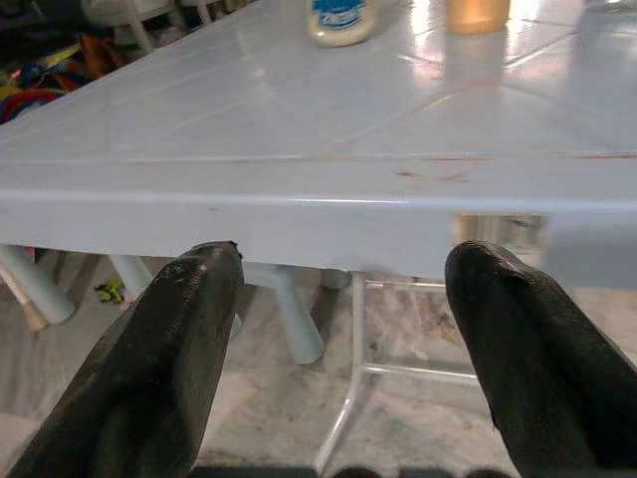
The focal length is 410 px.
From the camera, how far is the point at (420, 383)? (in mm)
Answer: 867 mm.
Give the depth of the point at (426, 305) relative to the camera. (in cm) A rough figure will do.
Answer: 105 cm.
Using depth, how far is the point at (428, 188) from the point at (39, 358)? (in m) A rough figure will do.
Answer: 1.30 m.
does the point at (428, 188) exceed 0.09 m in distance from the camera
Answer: Yes.
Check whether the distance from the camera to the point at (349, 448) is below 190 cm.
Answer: Yes.
